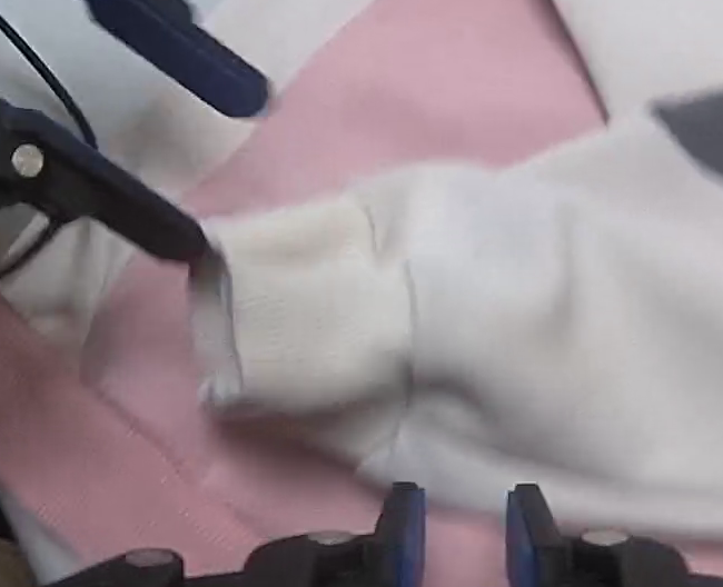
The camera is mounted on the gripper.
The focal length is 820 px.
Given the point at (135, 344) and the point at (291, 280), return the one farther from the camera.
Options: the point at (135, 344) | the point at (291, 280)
the point at (135, 344)
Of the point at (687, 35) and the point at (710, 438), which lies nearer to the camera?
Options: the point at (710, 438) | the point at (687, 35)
the point at (710, 438)
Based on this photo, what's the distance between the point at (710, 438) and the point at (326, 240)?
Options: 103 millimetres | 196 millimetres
103 millimetres
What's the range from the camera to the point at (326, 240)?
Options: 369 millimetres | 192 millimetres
192 millimetres
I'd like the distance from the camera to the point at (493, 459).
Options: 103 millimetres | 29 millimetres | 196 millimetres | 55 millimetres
196 millimetres
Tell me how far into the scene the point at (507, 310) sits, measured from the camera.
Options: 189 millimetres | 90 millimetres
189 millimetres
